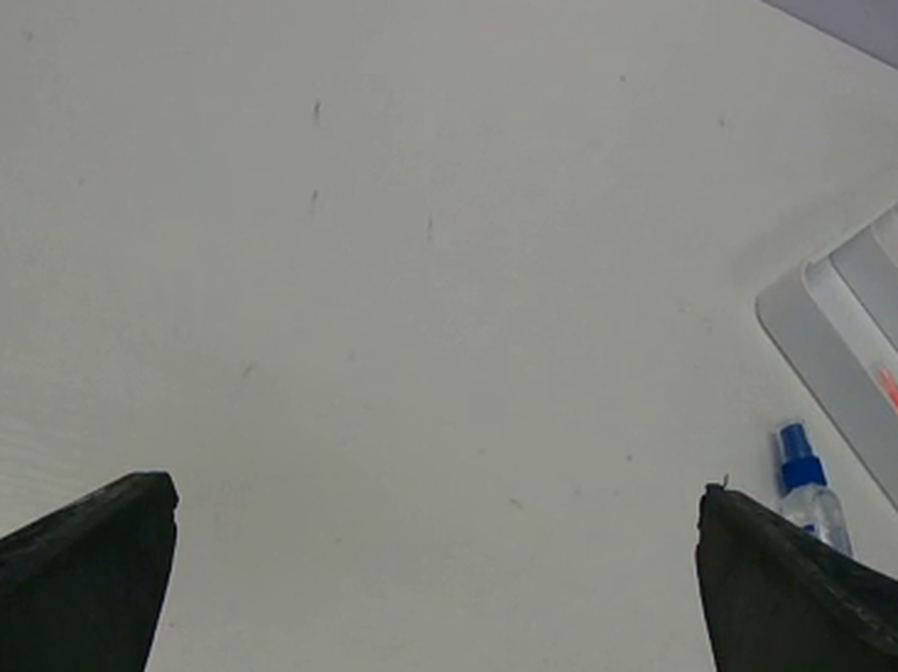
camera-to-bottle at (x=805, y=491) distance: 53.2 cm
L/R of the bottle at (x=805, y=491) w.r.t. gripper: right
